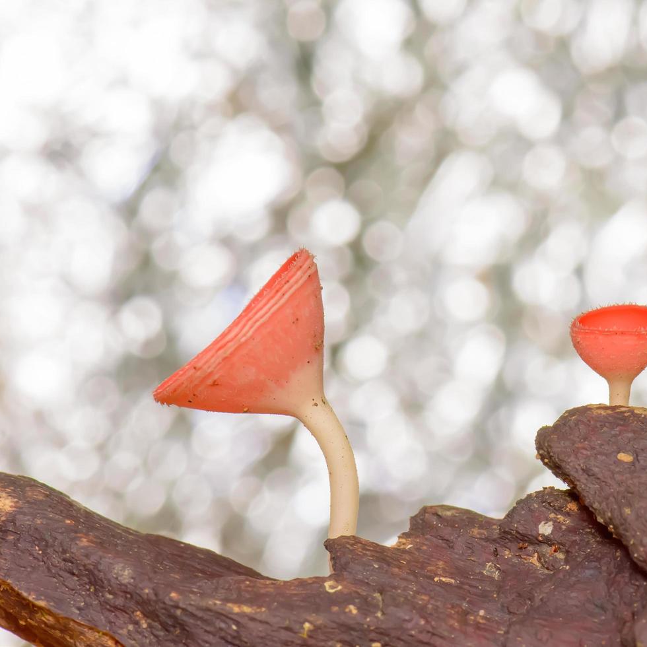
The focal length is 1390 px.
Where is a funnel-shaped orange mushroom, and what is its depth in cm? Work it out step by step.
Pixel: (276, 374)
Edge pixels: (245, 306), (348, 533)
Size in pixels = √((348 − 245)² + (533 − 306)²) = 249 px
True size ≈ 2.8 cm
Depth = focal length × true size / size in pixels = 1390 × 2.8 / 249 = 15.6 cm
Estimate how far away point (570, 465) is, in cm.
14.9
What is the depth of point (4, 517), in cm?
15.5
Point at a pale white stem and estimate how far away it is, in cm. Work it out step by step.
Pixel: (335, 464)
Edge pixels: (318, 396), (352, 533)
Size in pixels = √((352 − 318)² + (533 − 396)²) = 141 px
True size ≈ 1.7 cm
Depth = focal length × true size / size in pixels = 1390 × 1.7 / 141 = 16.8 cm
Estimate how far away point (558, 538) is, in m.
0.155
